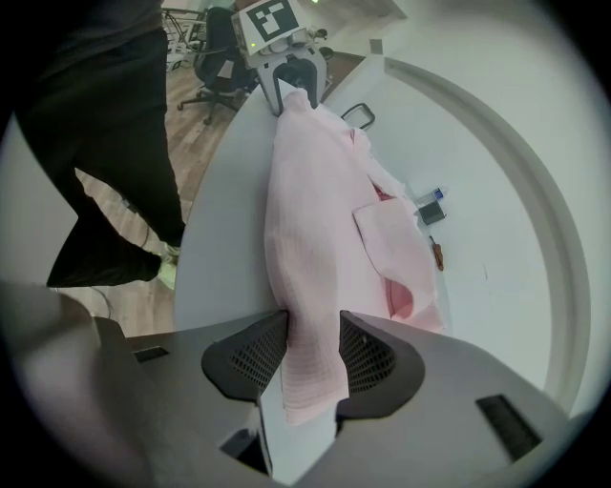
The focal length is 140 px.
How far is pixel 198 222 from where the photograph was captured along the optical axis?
9.3cm

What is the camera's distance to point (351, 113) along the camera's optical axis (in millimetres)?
1332

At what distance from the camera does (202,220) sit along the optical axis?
0.313ft

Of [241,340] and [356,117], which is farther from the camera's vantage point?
[356,117]

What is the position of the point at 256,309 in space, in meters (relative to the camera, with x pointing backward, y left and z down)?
(-0.097, 0.039, 0.049)

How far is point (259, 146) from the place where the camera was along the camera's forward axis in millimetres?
155

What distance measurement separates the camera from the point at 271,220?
0.12 m

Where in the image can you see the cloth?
(310, 314)

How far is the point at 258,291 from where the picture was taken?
0.338 ft

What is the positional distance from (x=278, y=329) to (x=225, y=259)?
0.205ft

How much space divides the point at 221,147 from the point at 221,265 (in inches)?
5.01

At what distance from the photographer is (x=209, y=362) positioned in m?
0.04

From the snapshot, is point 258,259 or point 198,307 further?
point 258,259

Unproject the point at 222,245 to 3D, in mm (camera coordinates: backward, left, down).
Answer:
(-99, 65, 2)

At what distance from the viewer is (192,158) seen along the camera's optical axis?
75.8 cm

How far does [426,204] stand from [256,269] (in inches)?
38.32

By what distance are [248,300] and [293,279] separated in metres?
0.04

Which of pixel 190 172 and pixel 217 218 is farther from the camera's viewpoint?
pixel 190 172
